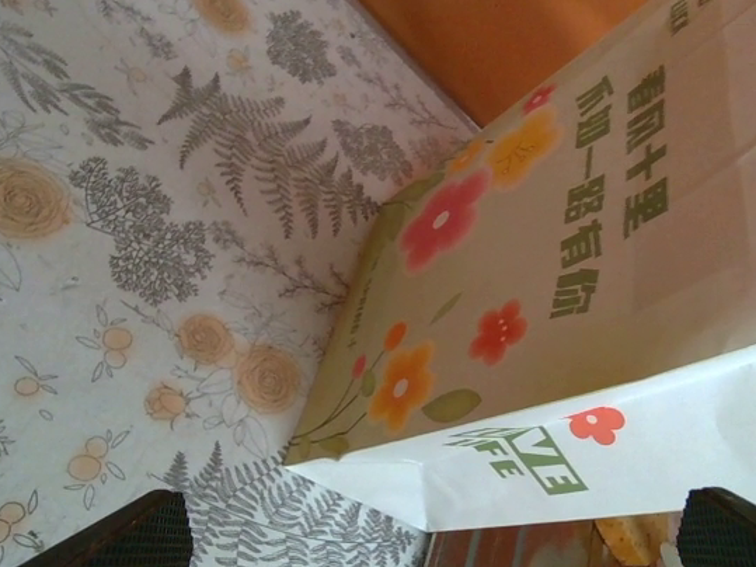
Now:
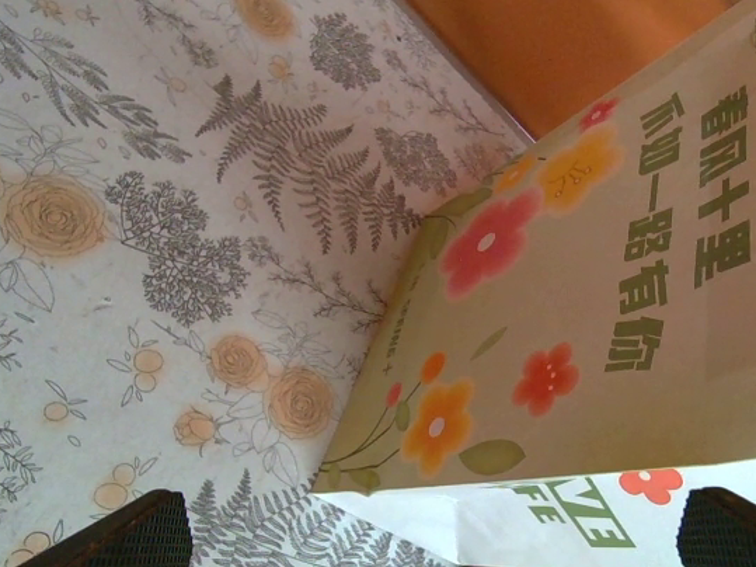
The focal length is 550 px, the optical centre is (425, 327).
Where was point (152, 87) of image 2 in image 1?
[112, 77]
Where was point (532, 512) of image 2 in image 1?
[493, 469]
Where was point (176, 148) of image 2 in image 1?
[138, 135]
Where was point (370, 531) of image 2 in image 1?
[340, 501]
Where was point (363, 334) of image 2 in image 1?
[327, 315]
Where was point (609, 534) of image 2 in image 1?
[564, 479]
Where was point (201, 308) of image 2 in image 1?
[168, 288]
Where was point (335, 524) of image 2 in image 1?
[306, 494]
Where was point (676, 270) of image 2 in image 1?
[608, 225]
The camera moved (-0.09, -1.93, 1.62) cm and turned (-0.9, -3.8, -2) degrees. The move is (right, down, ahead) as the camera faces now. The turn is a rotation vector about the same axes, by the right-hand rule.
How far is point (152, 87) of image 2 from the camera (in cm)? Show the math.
In image 1: (112, 77)
Lens distortion: small
Without the rotation = (112, 77) rotated by (0.9, 3.8, 2) degrees = (165, 65)
Shift in y = 65 - 87 = -22 px
Pixels from centre = 65 - 327 = -262 px
Depth = (focal length × move down - pixels from centre × move ahead) / shift = (550 × (-1.93) - (-262) × 1.62) / (-22) = (-1061.5 - (-424.44)) / (-22) = -637.06 / (-22) = 29.0 cm
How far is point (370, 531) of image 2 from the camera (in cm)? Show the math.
In image 1: (340, 501)
Lens distortion: small
Without the rotation = (340, 501) rotated by (0.9, 3.8, 2) degrees = (372, 488)
Shift in y = 488 - 531 = -43 px
Pixels from centre = 488 - 327 = 161 px
Depth = (focal length × move down - pixels from centre × move ahead) / shift = (550 × (-1.93) - 161 × 1.62) / (-43) = (-1061.5 - 260.82) / (-43) = -1322.32 / (-43) = 30.8 cm
